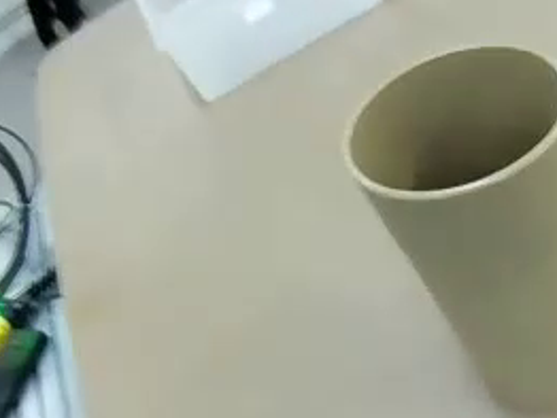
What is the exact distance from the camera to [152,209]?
24.51 inches

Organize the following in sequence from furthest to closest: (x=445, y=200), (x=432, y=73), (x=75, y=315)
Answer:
(x=75, y=315)
(x=432, y=73)
(x=445, y=200)

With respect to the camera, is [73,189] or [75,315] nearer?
[75,315]

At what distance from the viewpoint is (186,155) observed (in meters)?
0.656

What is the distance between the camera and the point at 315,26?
2.271ft

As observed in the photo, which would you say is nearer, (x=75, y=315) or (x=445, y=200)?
(x=445, y=200)

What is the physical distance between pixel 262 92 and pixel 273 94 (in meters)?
0.017

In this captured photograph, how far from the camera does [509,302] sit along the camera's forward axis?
0.924ft

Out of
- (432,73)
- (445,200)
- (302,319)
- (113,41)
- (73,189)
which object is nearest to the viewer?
(445,200)

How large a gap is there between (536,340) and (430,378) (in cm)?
9.7

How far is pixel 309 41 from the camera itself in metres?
0.698

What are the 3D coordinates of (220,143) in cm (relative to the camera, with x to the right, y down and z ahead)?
(-4.9, -5.5, 64.5)

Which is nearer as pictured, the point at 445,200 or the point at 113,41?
the point at 445,200

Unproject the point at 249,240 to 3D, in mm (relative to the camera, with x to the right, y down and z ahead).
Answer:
(-20, 22, 537)

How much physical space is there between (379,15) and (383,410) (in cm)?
40.9

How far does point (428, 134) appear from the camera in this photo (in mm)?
316

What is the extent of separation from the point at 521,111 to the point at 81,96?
653 mm

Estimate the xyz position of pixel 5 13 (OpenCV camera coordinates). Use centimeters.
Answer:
(-151.5, -108.3, 400.6)

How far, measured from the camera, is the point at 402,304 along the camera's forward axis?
1.416ft

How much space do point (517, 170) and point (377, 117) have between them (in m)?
0.077

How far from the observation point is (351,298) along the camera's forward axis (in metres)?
0.453

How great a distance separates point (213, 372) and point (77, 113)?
46.2 cm

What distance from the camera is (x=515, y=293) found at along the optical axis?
27.9 cm
